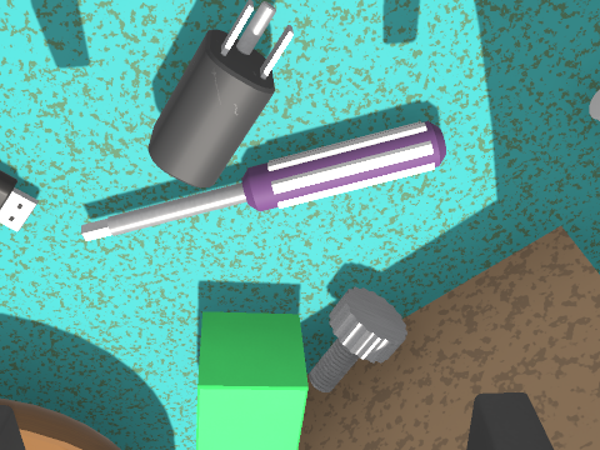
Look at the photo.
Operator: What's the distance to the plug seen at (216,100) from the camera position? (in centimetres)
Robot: 16.7 centimetres
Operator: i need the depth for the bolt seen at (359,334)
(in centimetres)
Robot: 23.0 centimetres
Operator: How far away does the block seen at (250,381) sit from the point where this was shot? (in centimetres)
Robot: 22.2 centimetres
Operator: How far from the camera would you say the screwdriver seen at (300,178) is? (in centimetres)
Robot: 20.2 centimetres
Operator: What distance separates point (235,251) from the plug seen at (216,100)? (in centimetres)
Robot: 8.2 centimetres
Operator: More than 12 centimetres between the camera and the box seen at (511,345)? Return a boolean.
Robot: true
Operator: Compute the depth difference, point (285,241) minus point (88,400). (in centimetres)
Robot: -3.9 centimetres
